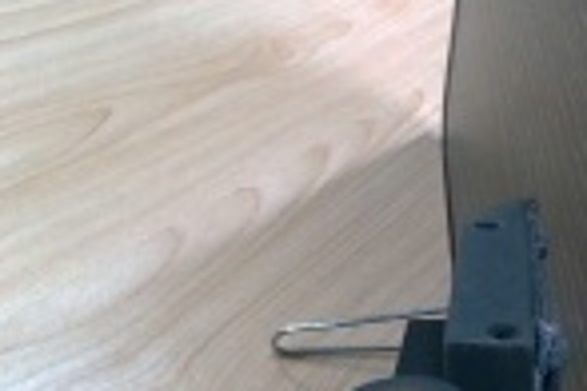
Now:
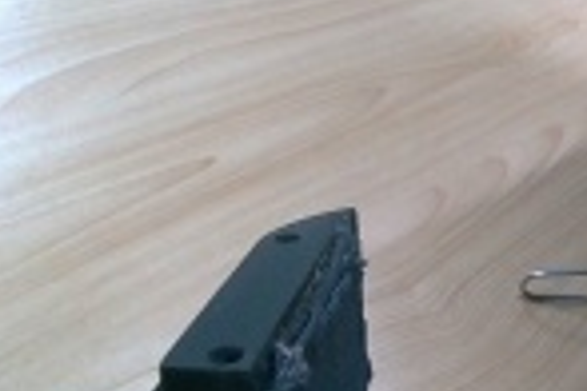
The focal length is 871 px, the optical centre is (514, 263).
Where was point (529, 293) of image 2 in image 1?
[282, 349]
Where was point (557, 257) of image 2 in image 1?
[317, 303]
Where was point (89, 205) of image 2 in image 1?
out of view
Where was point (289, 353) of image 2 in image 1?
on the gripper
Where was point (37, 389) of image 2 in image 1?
out of view
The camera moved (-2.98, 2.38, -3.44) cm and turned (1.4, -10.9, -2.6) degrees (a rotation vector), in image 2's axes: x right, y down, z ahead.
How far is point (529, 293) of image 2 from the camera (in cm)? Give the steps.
In image 1: (282, 349)
Lens distortion: small
Without the rotation = (282, 349) rotated by (-1.4, 10.9, 2.6) degrees = (448, 361)
Disparity in x = 448 - 529 = -81 px
Pixels from centre = 448 - 514 = -66 px
Depth = (focal length * move right - pixels from centre * move ahead) / disparity = (871 * (-2.98) - (-66) * (-3.44)) / (-81) = (-2595.58 - 227.04) / (-81) = -2822.62 / (-81) = 34.8 cm
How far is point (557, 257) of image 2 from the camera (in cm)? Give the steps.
In image 1: (317, 303)
Lens distortion: small
Without the rotation = (317, 303) rotated by (-1.4, 10.9, 2.6) degrees = (484, 318)
Disparity in x = 484 - 557 = -73 px
Pixels from centre = 484 - 514 = -30 px
Depth = (focal length * move right - pixels from centre * move ahead) / disparity = (871 * (-2.98) - (-30) * (-3.44)) / (-73) = (-2595.58 - 103.2) / (-73) = -2698.78 / (-73) = 37.0 cm
